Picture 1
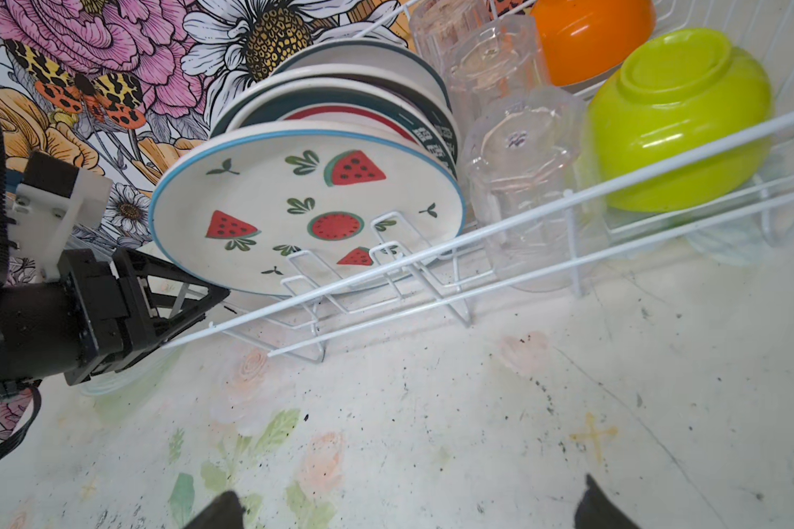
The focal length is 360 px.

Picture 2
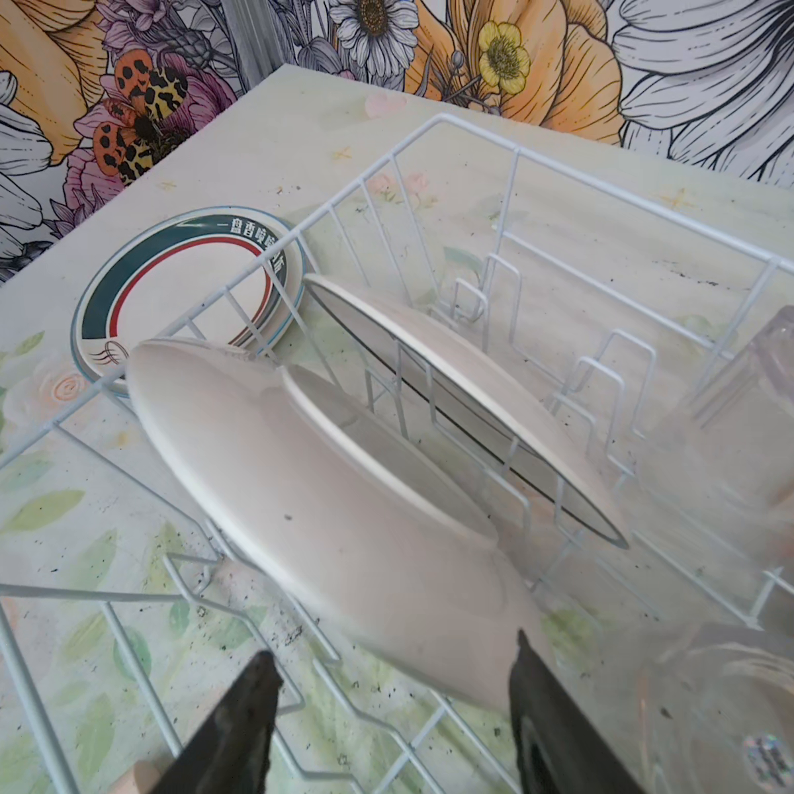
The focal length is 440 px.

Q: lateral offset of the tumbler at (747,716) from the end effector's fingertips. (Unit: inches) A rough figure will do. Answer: right 4
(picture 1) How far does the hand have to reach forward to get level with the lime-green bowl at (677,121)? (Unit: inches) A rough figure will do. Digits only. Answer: 7
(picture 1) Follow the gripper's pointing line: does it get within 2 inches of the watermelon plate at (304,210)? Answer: no
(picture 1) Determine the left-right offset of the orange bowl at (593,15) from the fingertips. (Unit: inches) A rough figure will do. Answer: right 6
